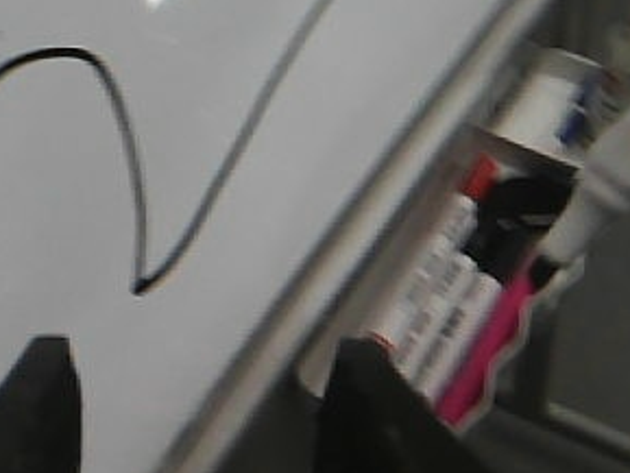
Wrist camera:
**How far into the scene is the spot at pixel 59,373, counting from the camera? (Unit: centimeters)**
10.2 centimeters

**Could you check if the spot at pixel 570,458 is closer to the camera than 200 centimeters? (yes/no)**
yes

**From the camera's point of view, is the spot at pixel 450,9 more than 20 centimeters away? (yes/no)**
yes

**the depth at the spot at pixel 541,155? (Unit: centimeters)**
63.1 centimeters

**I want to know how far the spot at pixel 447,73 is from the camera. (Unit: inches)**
18.4 inches

